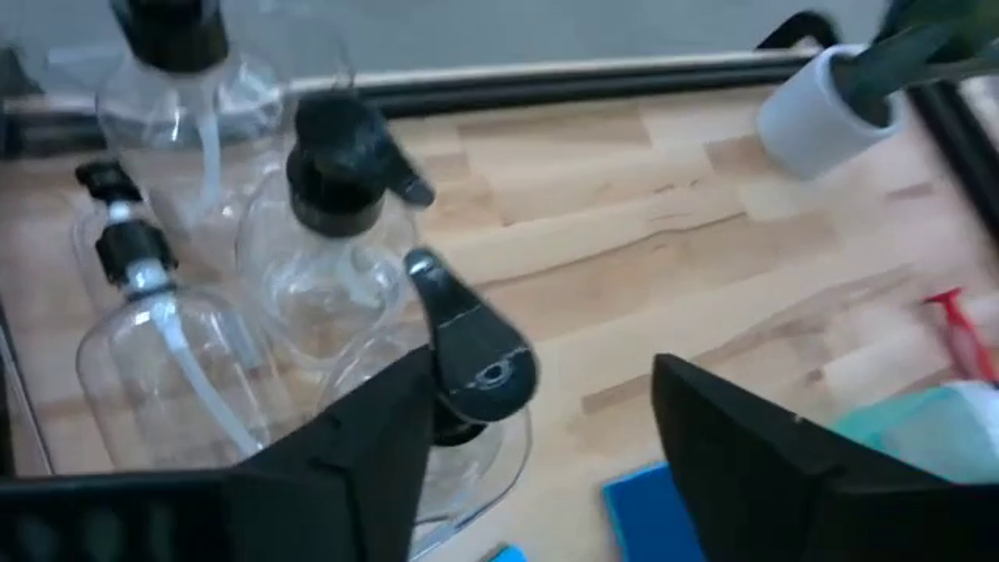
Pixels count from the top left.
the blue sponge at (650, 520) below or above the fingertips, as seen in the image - below
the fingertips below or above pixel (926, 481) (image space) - above
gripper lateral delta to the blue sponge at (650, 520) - right by 3.2 inches
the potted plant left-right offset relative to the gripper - right by 10.4 inches
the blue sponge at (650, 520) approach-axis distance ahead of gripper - 6.0 inches
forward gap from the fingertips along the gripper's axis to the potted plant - 13.7 inches
